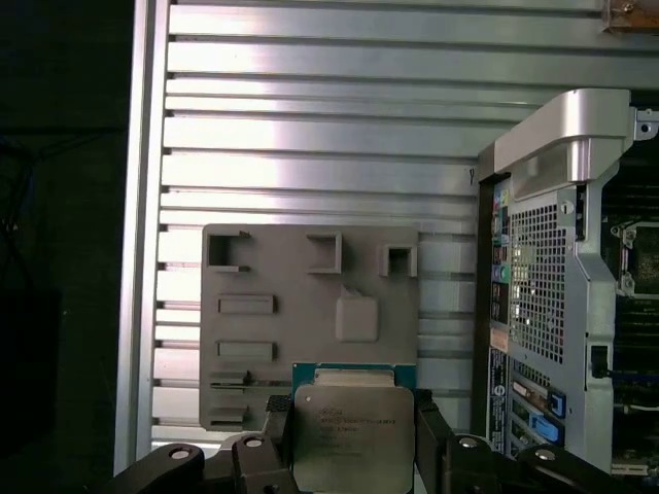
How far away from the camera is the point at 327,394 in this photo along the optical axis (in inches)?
5.75

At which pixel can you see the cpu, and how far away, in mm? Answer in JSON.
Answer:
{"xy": [353, 436], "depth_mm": 145}

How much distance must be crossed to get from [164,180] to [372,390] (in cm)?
35.5

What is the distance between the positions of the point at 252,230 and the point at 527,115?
307 millimetres

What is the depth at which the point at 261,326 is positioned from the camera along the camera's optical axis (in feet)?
1.345

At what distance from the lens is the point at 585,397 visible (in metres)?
0.245

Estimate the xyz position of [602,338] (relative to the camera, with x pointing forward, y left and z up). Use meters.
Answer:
(0.245, -0.167, -0.053)

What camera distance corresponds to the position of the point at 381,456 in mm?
145

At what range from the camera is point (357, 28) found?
42.4 cm

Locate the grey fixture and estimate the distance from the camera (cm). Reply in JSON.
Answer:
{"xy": [309, 318], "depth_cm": 41.0}

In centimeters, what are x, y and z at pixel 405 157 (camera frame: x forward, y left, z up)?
(42.1, -8.0, 9.6)

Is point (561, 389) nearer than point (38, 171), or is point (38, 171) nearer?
point (561, 389)

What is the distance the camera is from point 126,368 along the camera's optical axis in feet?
1.369

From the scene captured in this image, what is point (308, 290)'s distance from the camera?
0.411m

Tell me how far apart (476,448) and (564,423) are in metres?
0.206

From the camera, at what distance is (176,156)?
0.424 meters

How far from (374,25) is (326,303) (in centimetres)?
29.3

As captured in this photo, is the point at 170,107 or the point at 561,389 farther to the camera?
the point at 170,107

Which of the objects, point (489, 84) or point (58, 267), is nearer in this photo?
point (489, 84)
